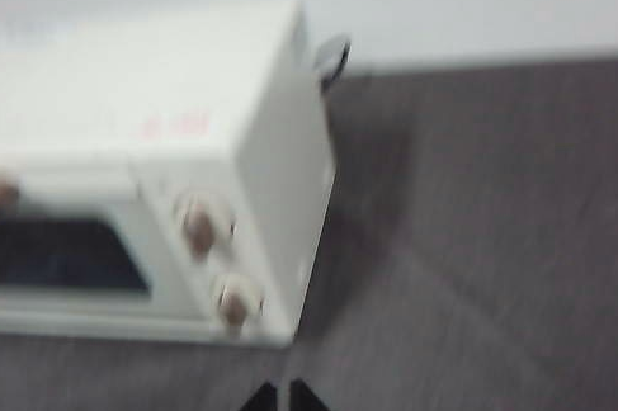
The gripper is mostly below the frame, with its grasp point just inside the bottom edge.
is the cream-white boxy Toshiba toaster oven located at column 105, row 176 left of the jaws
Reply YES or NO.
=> YES
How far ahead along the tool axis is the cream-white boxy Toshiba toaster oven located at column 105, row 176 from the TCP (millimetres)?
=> approximately 219 millimetres
